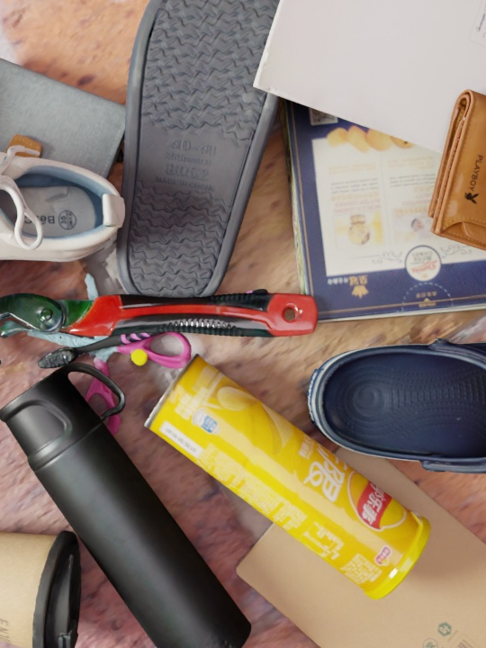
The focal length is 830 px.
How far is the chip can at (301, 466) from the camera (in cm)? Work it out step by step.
Opposite edges: (170, 385), (411, 570)
Actual size across the line of sight ≈ 22.7 cm
Apparent size = √((411 - 170)² + (570 - 385)²) = 304 px
Depth = focal length × actual size / apparent size = 830 × 22.7 / 304 = 62.0 cm
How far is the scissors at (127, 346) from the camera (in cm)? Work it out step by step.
Opposite edges: (87, 273), (180, 369)
Actual size across the line of sight ≈ 10.7 cm
Apparent size = √((180 - 87)² + (369 - 273)²) = 134 px
Depth = focal length × actual size / apparent size = 830 × 10.7 / 134 = 66.3 cm
